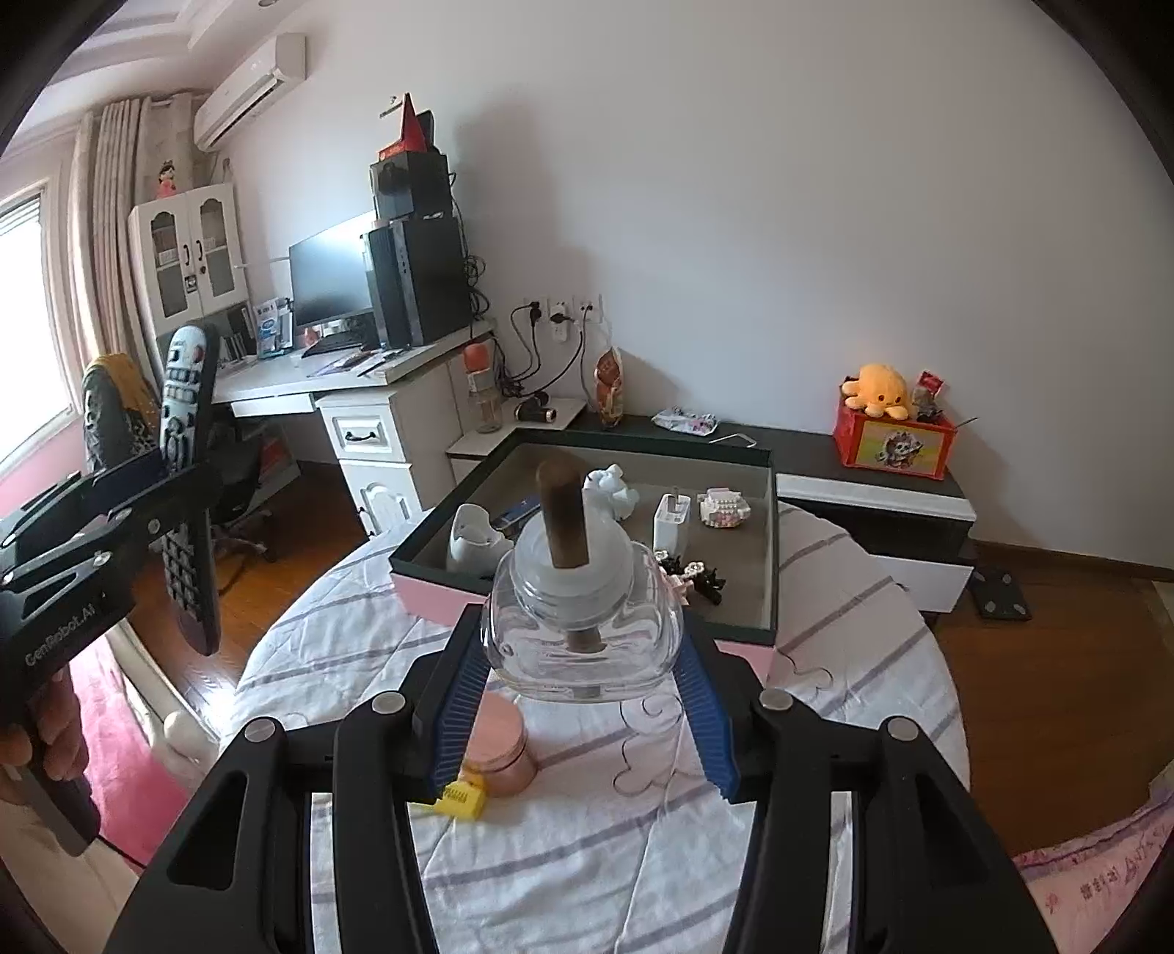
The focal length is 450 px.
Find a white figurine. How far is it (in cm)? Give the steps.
Position in the image: (605, 488)
Edge pixels: (587, 477), (637, 502)
Span in pixels = √((637 - 587)² + (502 - 477)²) = 56 px
Physical span ≈ 5.0 cm
Depth = focal length · physical span / span in pixels = 450 · 5.0 / 56 = 40.2 cm
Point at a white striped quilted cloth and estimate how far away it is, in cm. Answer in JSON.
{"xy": [621, 853], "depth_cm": 18.4}
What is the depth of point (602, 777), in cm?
22.6
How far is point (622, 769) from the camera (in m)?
0.229
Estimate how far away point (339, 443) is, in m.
1.157
